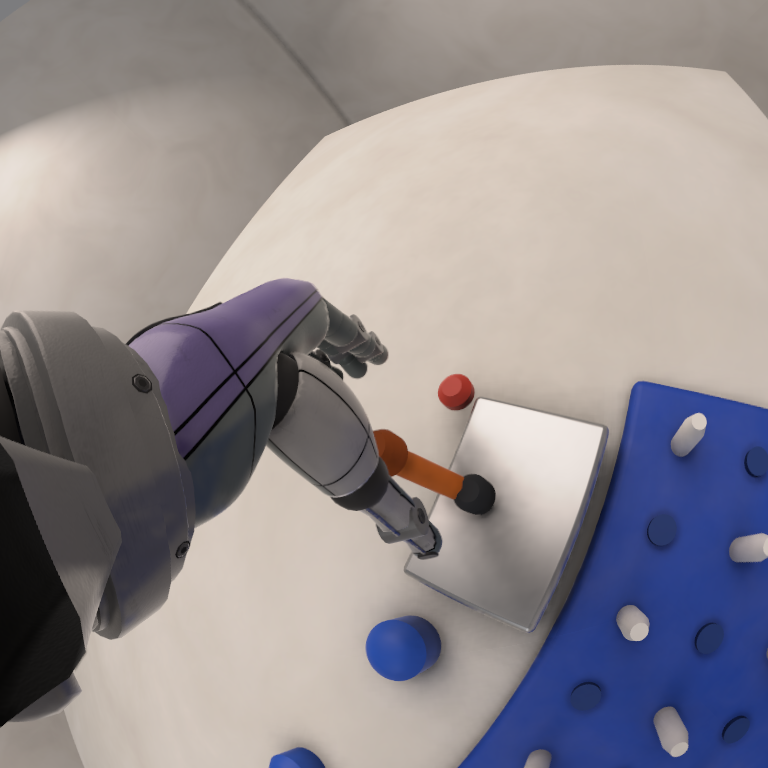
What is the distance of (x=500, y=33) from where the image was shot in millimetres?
1026

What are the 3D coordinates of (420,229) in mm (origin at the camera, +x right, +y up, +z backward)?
(51, 214, -447)

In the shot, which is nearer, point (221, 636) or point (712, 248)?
point (712, 248)

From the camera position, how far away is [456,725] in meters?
0.166

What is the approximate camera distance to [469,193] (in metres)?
0.432

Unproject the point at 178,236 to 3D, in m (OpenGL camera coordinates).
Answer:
(-1.029, 0.739, -1.418)

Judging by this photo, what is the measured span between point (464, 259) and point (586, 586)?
0.345 meters

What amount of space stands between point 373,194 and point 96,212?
4.756ft

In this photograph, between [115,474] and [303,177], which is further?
[303,177]

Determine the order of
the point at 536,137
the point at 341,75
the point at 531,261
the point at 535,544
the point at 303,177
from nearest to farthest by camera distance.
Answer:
the point at 535,544
the point at 531,261
the point at 536,137
the point at 303,177
the point at 341,75

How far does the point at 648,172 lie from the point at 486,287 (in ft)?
0.922

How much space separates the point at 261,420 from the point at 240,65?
2.400 meters

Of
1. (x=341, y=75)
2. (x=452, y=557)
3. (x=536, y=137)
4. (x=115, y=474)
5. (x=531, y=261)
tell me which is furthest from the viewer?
(x=341, y=75)

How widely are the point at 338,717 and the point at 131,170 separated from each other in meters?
1.984

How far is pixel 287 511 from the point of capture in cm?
34.5

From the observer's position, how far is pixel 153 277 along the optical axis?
1373 millimetres

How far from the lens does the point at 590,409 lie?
9.23 inches

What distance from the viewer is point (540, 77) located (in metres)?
0.529

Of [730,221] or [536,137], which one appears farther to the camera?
[536,137]

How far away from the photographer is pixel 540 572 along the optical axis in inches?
6.67

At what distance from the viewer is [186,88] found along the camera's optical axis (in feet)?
3.772

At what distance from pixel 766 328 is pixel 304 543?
47.8 cm

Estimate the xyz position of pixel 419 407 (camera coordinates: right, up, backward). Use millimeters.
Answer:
(33, -22, -320)
